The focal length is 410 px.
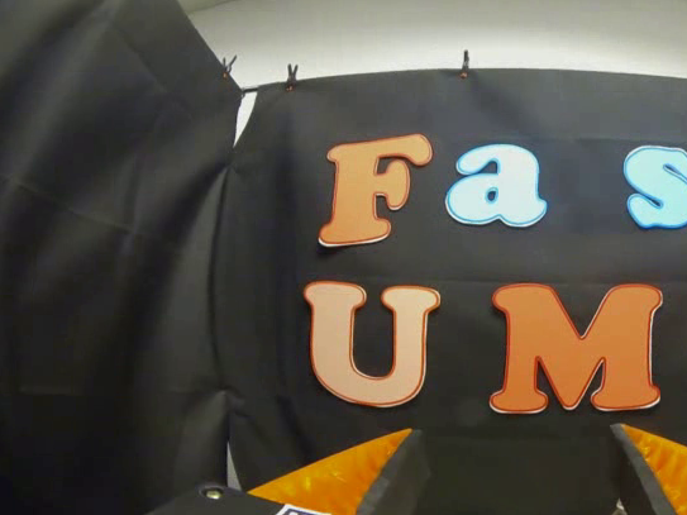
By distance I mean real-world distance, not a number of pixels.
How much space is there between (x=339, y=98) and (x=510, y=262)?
745 millimetres

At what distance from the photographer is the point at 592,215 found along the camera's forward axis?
72.6 centimetres

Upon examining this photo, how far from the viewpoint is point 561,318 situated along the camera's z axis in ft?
2.240

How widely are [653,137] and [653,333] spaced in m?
0.562

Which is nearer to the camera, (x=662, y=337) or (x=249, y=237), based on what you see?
(x=662, y=337)

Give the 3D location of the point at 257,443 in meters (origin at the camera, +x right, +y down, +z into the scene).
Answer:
(-0.255, 0.490, 0.879)

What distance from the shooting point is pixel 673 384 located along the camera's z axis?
1.869ft

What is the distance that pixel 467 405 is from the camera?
0.725 m

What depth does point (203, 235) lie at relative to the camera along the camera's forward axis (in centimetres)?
103.4

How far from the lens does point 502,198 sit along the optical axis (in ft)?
2.693

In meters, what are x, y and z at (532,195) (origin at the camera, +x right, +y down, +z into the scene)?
(0.402, -0.154, 0.793)

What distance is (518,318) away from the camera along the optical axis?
2.353 ft

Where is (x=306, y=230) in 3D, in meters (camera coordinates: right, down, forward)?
(-0.093, -0.071, 1.002)

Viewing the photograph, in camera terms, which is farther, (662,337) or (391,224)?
(391,224)

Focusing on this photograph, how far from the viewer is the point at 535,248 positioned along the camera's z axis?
0.752 m

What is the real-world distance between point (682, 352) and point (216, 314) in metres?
1.052

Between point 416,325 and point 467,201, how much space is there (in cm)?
32.7

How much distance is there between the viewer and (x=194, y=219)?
104.0 cm

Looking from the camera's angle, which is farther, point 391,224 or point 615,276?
point 391,224

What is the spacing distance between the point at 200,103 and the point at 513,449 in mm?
1275

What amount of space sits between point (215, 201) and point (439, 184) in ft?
2.027
